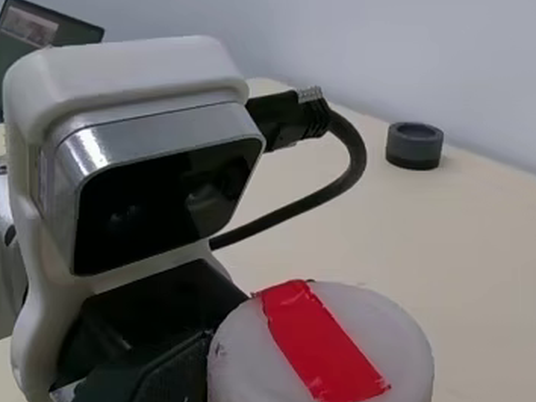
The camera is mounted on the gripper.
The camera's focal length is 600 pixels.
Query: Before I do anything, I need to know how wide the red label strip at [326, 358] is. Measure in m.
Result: The red label strip at [326, 358] is approximately 0.011 m in width.
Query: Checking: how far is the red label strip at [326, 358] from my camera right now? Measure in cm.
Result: The estimated depth of the red label strip at [326, 358] from the camera is 9.9 cm.
